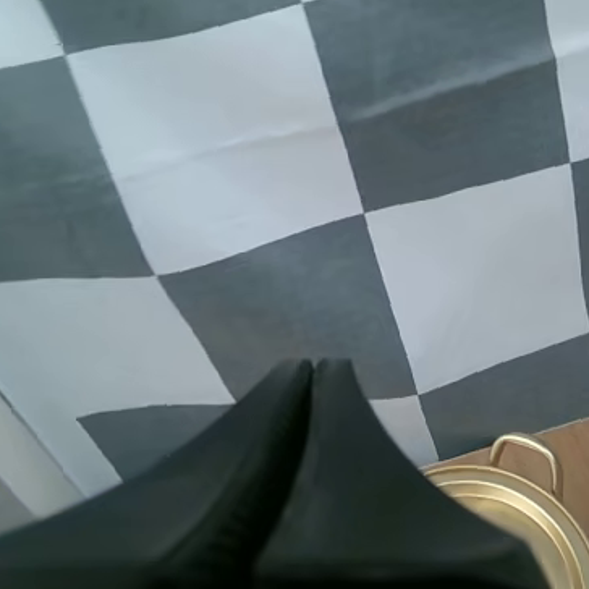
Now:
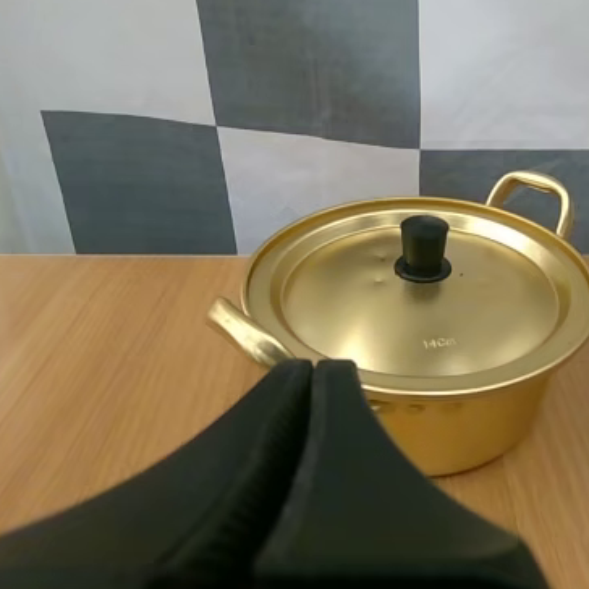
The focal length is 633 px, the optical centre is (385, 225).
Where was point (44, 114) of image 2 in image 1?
[80, 419]
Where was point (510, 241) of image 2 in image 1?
[518, 504]
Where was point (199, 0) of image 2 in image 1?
[196, 327]
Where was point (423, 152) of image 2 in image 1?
[421, 397]
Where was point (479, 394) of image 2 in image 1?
out of view
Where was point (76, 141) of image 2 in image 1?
[115, 430]
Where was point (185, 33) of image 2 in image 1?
[190, 349]
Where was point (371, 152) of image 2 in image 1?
[376, 399]
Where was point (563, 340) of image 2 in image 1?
out of view
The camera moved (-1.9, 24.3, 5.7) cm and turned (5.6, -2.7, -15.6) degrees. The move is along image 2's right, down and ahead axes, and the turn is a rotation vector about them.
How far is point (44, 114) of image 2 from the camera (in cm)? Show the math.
In image 1: (80, 419)
Lens distortion: small
Without the rotation = (80, 419) rotated by (-5.6, 2.7, 15.6) degrees = (59, 396)
Disparity in y = 396 - 114 = 282 px
Pixels from centre = 396 - 225 = 171 px
Depth = (focal length × move down - pixels from centre × move ahead) / disparity = (633 × 24.3 - 171 × 5.7) / 282 = (15381.9 - 974.7) / 282 = 14407.2 / 282 = 51.1 cm
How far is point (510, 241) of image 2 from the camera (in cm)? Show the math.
In image 1: (518, 504)
Lens distortion: small
Without the rotation = (518, 504) rotated by (-5.6, 2.7, 15.6) degrees = (463, 615)
Disparity in y = 615 - 241 = 374 px
Pixels from centre = 615 - 225 = 390 px
Depth = (focal length × move down - pixels from centre × move ahead) / disparity = (633 × 24.3 - 390 × 5.7) / 374 = (15381.9 - 2223) / 374 = 13158.9 / 374 = 35.2 cm
